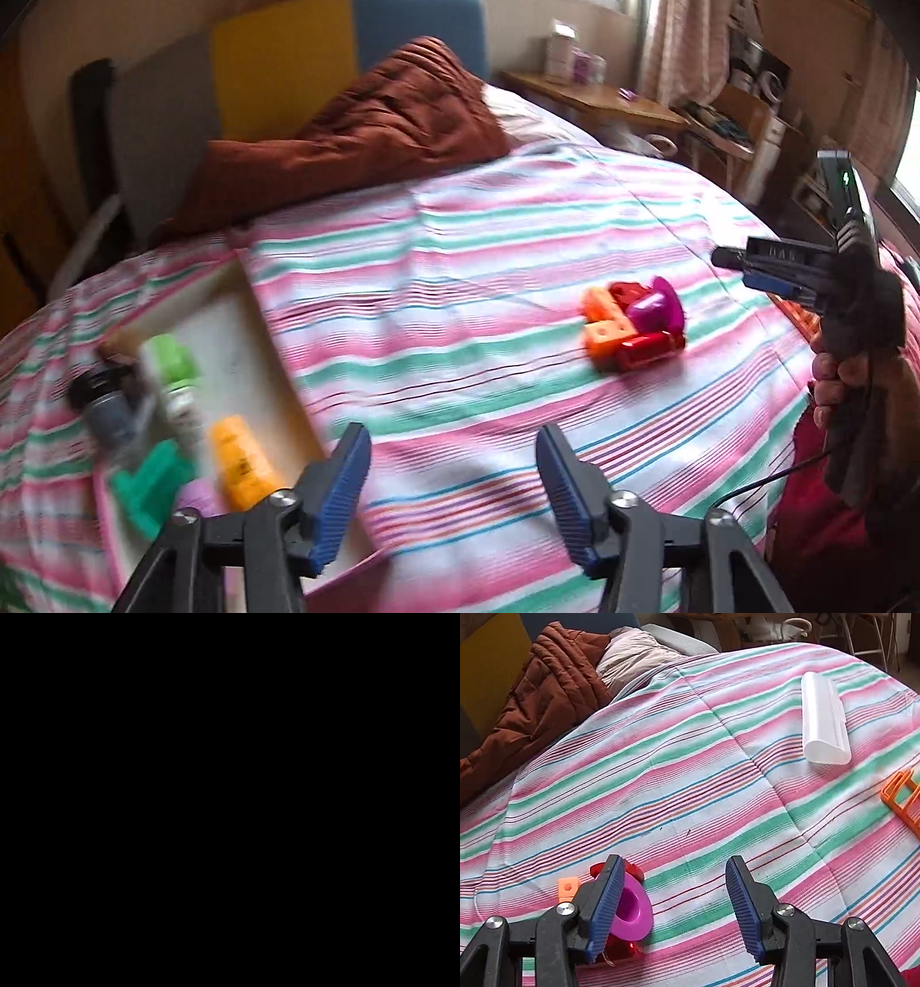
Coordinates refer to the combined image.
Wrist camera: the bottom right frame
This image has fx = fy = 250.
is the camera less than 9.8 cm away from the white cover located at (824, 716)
No
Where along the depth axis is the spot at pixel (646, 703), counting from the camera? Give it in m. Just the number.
0.373
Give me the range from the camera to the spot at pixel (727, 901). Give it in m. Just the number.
0.177
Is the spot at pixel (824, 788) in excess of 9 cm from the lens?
Yes
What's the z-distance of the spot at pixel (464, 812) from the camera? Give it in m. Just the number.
0.337
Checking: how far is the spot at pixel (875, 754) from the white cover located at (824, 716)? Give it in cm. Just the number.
7.2
